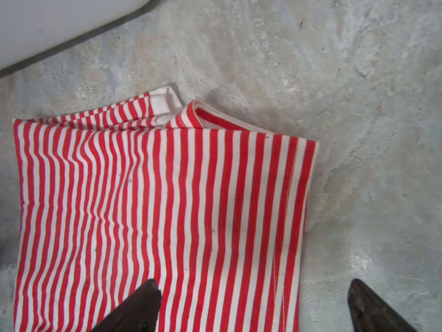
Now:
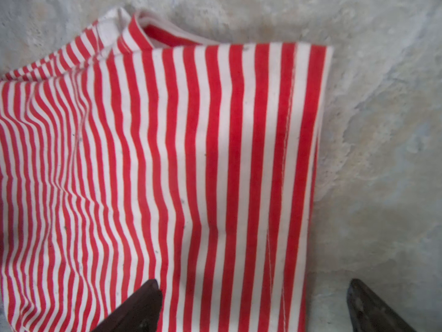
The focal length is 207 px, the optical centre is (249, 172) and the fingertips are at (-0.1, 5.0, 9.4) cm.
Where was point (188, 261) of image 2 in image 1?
[214, 276]
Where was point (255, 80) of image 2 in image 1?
[271, 154]
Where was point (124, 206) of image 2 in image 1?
[164, 233]
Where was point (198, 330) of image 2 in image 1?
[218, 330]
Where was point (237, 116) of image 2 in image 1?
[257, 175]
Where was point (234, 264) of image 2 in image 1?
[249, 278]
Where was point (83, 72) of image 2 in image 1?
[144, 134]
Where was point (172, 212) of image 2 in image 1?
[203, 238]
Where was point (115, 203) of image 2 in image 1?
[155, 231]
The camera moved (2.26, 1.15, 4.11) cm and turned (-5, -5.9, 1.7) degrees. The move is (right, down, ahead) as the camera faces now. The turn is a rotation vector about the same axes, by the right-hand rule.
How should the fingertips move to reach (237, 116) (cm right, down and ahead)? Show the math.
Match in image 1: (257, 175)
Lens distortion: small
With the camera's turn undone = (257, 175) rotated by (5, 5.9, -1.7) degrees = (278, 156)
Parallax in x = 278 - 237 = 41 px
Pixels from centre = 278 - 249 = 29 px
Depth = (focal length × move right - pixels from centre × move ahead) / parallax = (207 × 2.26 - 29 × 4.11) / 41 = (467.82 - 119.19) / 41 = 348.63 / 41 = 8.5 cm
Right of the camera = (x - centre x) × depth / focal length = (237 - 249) × 8.5 / 207 = -0.5 cm
Down from the camera = (y - centre y) × depth / focal length = (116 - 172) × 8.5 / 207 = -2.3 cm
From the fingertips = (right, down, depth) - fingertips = (-0.5, -2.3, 8.5) - (-0.1, 5.0, 9.4) = (-0.4, -7.3, -0.9) cm
Between the fingers? no
